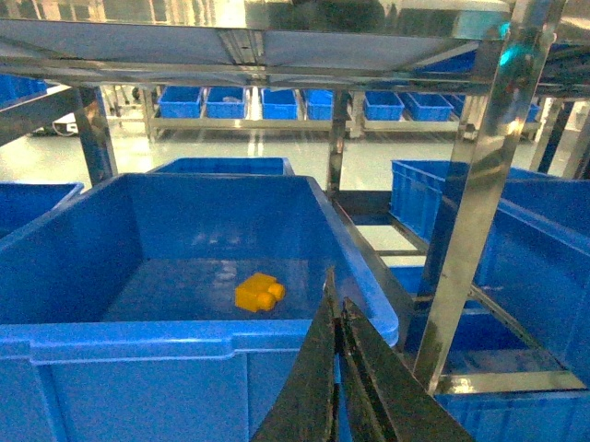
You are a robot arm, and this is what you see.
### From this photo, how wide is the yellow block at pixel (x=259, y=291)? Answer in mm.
Approx. 66 millimetres.

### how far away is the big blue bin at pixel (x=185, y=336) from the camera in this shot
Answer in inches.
Approx. 9 inches.

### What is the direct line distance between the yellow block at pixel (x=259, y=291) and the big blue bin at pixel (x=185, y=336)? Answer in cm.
Approx. 32 centimetres.

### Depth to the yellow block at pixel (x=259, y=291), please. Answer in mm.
Approx. 556 millimetres.

